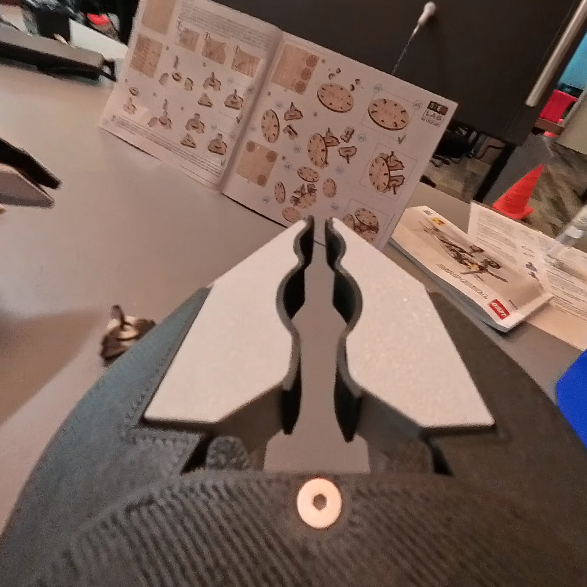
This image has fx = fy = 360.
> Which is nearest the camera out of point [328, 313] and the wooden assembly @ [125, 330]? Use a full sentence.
Depth-wise, of point [328, 313] and the wooden assembly @ [125, 330], the nearer is the wooden assembly @ [125, 330].
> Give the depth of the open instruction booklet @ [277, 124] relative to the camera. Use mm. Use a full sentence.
Looking through the camera, the open instruction booklet @ [277, 124] is about 346 mm away.
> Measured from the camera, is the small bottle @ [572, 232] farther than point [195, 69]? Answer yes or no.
yes
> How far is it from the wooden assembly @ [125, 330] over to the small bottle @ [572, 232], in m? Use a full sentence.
A string stretched from the wooden assembly @ [125, 330] to the small bottle @ [572, 232] would measure 0.528 m.
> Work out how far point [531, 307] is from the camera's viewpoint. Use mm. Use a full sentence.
In camera coordinates, point [531, 307] has a depth of 360 mm.
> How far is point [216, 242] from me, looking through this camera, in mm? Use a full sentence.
Point [216, 242] has a depth from the camera of 325 mm.
